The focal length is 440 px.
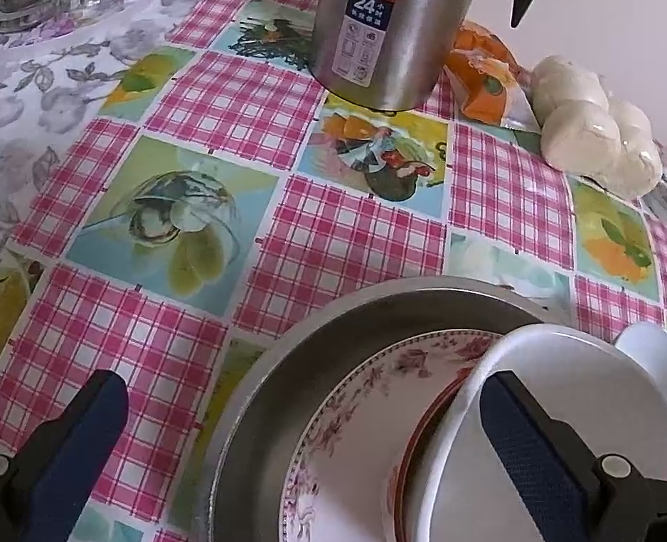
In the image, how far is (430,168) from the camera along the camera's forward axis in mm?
345

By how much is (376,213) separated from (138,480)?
0.762 ft

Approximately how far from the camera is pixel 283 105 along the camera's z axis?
0.341 metres

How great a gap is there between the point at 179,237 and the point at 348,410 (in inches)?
6.12

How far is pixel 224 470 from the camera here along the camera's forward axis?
0.524ft

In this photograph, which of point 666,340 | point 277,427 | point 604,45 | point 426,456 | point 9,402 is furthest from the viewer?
point 604,45

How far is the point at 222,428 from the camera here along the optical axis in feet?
0.546

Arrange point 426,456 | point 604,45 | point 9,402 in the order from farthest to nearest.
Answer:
point 604,45 → point 9,402 → point 426,456

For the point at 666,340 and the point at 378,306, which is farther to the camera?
the point at 666,340

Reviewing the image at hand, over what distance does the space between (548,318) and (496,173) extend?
0.172 meters

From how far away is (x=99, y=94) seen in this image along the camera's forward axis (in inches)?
12.39

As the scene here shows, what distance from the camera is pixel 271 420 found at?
17.4 cm

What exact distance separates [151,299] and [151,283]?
0.011 metres

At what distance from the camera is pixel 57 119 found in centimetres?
29.4

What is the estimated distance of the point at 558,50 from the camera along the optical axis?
456mm

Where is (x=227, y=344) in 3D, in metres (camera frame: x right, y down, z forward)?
(-0.060, 0.043, 0.243)

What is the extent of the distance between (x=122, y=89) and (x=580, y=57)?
53.6 cm

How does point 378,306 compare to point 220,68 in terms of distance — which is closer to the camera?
point 378,306

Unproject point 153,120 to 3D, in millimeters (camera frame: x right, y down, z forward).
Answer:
(-140, -117, 307)

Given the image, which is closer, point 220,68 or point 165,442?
point 165,442

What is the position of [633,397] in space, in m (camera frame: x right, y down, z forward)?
(0.119, 0.051, 0.137)

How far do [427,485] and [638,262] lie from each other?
1.205ft

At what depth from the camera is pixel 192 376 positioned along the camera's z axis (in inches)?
9.07
